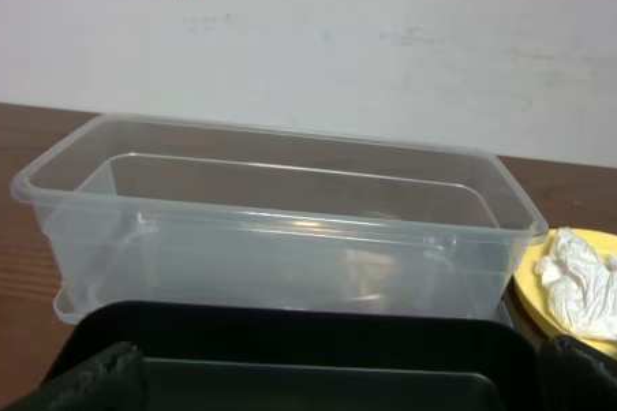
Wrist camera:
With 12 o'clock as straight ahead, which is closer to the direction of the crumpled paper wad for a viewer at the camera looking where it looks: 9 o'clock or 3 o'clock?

3 o'clock

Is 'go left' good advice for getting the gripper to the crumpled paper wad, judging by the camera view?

no

